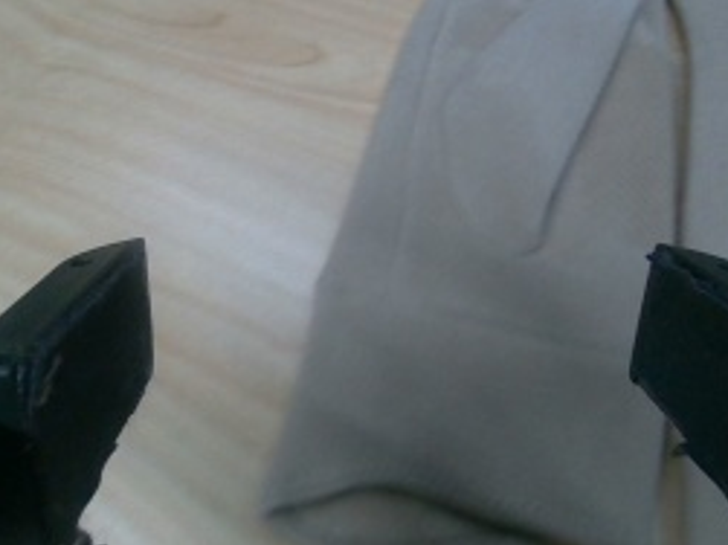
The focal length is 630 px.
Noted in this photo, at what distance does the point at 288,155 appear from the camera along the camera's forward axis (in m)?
0.20

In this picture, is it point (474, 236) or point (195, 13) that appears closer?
point (474, 236)

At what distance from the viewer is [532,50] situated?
185 mm

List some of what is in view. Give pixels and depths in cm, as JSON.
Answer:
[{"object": "beige gloves", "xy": [569, 236], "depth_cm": 16.6}]

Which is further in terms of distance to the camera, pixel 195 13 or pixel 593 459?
pixel 195 13

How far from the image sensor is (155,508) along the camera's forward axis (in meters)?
0.15

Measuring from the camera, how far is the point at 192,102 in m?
0.21

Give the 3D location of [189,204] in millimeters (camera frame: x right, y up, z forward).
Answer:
(-53, 21, 187)

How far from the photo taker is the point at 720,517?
0.14m

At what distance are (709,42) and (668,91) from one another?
0.02 meters

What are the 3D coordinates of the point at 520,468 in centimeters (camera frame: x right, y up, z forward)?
(3.4, -4.3, 14.2)

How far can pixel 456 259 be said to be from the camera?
0.17 meters

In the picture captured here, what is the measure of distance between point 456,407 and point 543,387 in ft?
0.07

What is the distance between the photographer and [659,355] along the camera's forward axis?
92 millimetres

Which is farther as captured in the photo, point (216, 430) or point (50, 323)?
point (216, 430)

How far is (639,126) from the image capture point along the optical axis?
0.588ft

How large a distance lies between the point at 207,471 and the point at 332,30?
0.15 metres

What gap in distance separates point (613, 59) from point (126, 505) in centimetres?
17.8
